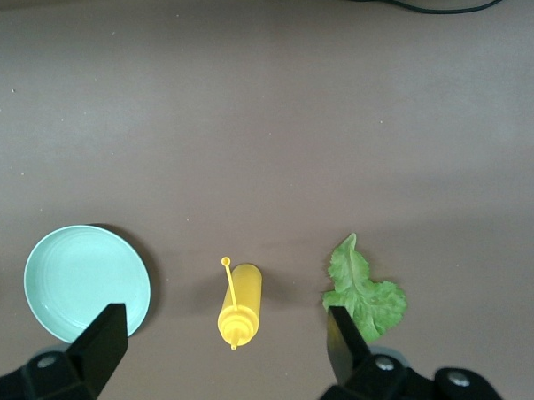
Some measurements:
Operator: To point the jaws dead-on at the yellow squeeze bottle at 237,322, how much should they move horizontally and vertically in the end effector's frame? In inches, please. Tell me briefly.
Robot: Move 0.2 inches left and 4.5 inches down.
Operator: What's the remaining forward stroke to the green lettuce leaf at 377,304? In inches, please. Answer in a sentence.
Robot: In the gripper's forward direction, the gap from the tips to the green lettuce leaf at 377,304 measures 13.1 inches.
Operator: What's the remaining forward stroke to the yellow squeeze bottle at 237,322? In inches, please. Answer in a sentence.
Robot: In the gripper's forward direction, the gap from the tips to the yellow squeeze bottle at 237,322 measures 8.1 inches.
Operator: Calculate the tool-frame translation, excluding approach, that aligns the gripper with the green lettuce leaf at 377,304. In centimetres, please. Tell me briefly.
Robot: The gripper should go 20.2 centimetres right and 15.5 centimetres down.
